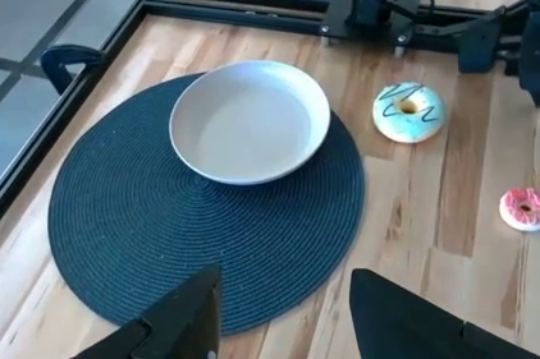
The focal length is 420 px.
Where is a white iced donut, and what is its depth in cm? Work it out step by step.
Location: (408, 105)
Edges: (373, 112), (445, 112)
Apparent span = 445 - 373 = 72 px
Actual span ≈ 8.5 cm
Depth = focal length · actual span / apparent span = 420 · 8.5 / 72 = 49.6 cm
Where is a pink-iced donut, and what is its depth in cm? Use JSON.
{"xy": [525, 207], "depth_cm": 43.7}
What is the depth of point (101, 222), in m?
0.50
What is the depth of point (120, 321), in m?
0.43
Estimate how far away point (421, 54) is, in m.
0.59
